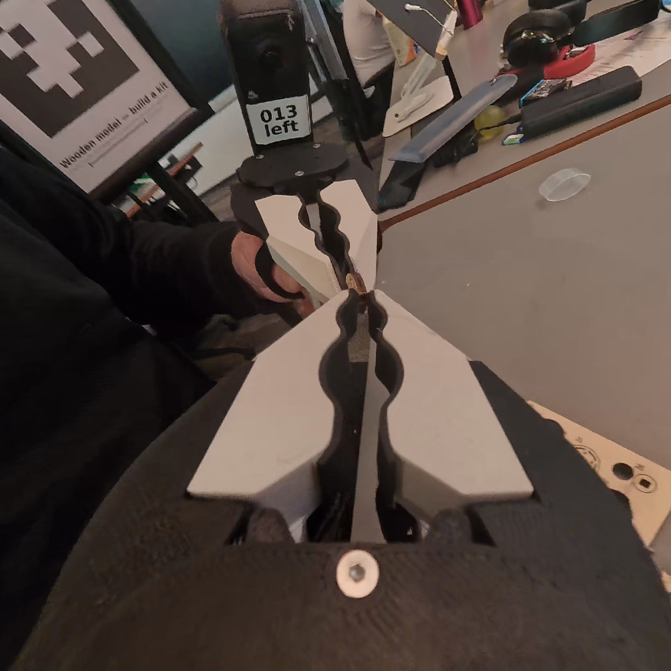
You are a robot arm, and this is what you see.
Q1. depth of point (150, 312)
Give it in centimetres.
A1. about 42.9 centimetres

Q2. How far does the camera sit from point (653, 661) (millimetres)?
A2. about 43 millimetres

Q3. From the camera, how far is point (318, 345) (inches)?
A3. about 4.0 inches

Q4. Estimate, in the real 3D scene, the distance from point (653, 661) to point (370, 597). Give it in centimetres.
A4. about 3.6 centimetres

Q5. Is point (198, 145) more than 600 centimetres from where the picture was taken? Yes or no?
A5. no

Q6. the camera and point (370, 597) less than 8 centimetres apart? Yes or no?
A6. yes

